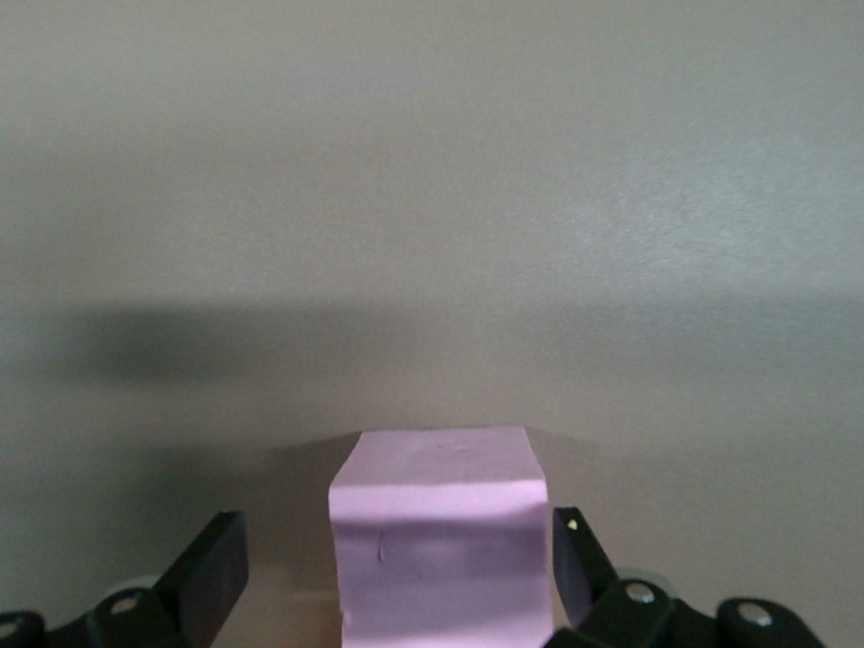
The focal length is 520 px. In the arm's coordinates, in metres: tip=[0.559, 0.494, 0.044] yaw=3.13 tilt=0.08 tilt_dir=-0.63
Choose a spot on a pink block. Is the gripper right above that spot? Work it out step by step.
Pink block: at (442, 532)
Going straight down, the gripper lands at: (400, 516)
Offset right in the image ≈ 0.013 m
Offset up in the image ≈ 0.004 m
Image right, in the arm's axes = (cos(yaw), sin(yaw)) = (cos(3.13), sin(3.13)) = (-1.000, 0.012)
Image up, in the arm's axes = (-sin(yaw), cos(yaw)) = (-0.012, -1.000)
Move = offset right × image right + offset up × image up = 0.013 × (-1.000, 0.012) + 0.004 × (-0.012, -1.000) = (-0.013, -0.004) m
Goal = tip + move = (0.559, 0.494) + (-0.013, -0.004) = (0.546, 0.490) m
Distance to move = √((-0.013)² + (-0.004)²) = 0.014 m
Lined up (within 0.02 m)? 0.014 < 0.02, so yes
